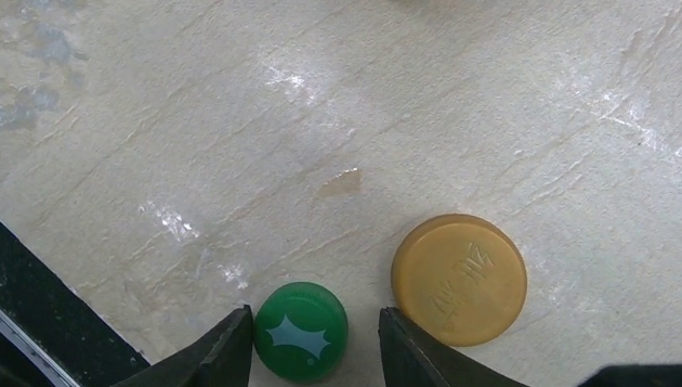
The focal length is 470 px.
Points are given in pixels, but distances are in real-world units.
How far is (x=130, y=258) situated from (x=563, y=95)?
0.153m

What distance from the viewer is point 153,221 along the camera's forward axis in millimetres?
161

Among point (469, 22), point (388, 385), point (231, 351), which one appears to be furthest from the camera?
point (469, 22)

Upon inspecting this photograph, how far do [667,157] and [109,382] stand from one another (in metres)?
0.203

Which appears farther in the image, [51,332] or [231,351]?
[51,332]

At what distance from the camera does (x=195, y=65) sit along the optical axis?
6.25 inches

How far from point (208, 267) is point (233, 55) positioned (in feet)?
0.236

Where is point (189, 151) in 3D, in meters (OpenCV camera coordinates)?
(-0.052, -0.014, 0.159)

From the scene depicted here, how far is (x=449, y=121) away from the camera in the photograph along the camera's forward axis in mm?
152

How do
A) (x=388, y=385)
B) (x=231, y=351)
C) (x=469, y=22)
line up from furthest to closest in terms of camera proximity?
(x=469, y=22)
(x=388, y=385)
(x=231, y=351)

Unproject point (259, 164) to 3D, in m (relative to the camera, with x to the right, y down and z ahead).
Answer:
(-0.028, -0.010, 0.157)

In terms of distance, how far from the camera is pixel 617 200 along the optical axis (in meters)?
0.148

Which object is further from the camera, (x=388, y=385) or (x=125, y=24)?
(x=125, y=24)

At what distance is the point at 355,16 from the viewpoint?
0.505ft

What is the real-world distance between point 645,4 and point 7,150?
218 millimetres

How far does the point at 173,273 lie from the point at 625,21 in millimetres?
166

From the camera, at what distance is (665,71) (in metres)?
0.147

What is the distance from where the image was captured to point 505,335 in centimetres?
15.1

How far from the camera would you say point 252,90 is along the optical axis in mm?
157

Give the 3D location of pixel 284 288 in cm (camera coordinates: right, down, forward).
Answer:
(-1.9, 3.1, 15.2)

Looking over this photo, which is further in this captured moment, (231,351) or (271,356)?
(271,356)

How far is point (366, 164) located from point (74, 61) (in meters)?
0.109

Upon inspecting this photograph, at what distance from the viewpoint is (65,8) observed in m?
0.162
